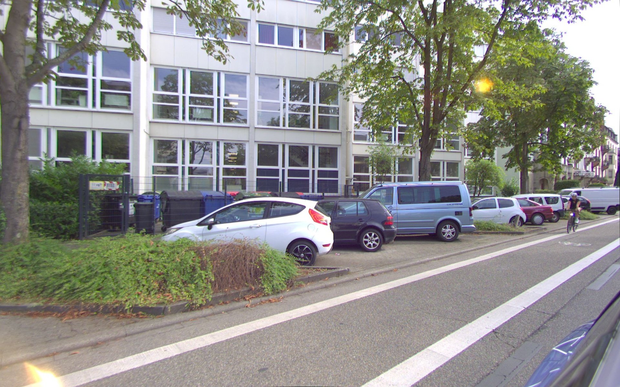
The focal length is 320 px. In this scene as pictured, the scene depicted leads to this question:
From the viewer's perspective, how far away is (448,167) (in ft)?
89.5

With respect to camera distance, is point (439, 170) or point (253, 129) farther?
point (439, 170)

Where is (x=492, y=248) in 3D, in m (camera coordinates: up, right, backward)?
(-1.62, 5.33, -9.16)

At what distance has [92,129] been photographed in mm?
14780

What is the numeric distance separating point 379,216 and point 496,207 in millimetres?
9324

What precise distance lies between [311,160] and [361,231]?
14863 millimetres

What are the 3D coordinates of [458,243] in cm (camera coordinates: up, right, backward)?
(-158, 465, -979)

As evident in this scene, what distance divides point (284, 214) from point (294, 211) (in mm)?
277

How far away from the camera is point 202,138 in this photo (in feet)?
57.4

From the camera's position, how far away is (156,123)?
666 inches

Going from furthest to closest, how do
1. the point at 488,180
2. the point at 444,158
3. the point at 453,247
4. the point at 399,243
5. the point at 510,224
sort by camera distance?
the point at 488,180, the point at 444,158, the point at 510,224, the point at 399,243, the point at 453,247

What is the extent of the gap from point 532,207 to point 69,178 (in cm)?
2044

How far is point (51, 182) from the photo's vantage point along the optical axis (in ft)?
30.8

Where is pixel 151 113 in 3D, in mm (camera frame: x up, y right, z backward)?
(3880, -8133, -16944)

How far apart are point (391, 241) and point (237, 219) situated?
14.1ft

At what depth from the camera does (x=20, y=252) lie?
16.8 ft

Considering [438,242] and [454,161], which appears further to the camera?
[454,161]

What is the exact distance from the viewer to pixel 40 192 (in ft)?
31.0

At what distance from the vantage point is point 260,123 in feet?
60.4

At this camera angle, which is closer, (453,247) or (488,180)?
(453,247)

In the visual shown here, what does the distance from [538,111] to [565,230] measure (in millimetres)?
12333

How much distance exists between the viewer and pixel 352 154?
23440 mm

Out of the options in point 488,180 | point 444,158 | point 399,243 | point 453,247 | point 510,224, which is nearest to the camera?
point 453,247
